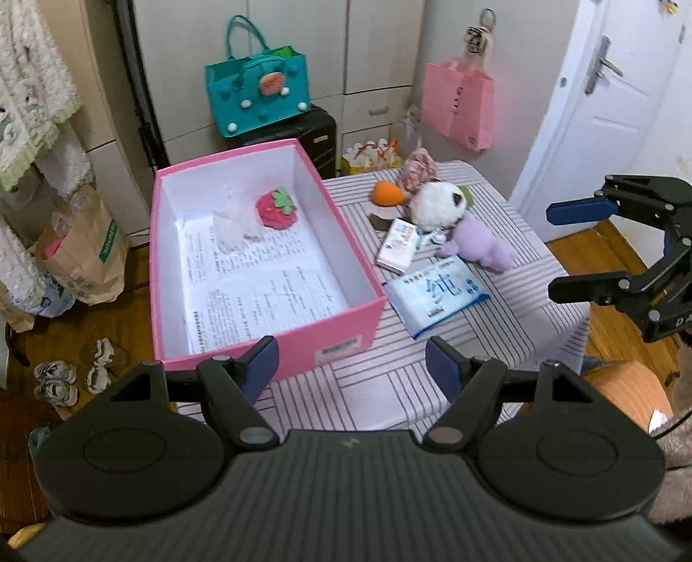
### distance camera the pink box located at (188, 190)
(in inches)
16.3 in

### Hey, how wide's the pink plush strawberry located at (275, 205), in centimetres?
5.1 cm

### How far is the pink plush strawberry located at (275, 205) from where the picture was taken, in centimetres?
44.0 cm

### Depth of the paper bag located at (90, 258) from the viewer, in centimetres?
77.8 cm

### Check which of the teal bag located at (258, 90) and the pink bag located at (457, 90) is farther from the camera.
The pink bag

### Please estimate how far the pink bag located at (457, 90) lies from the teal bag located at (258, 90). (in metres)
0.668 m

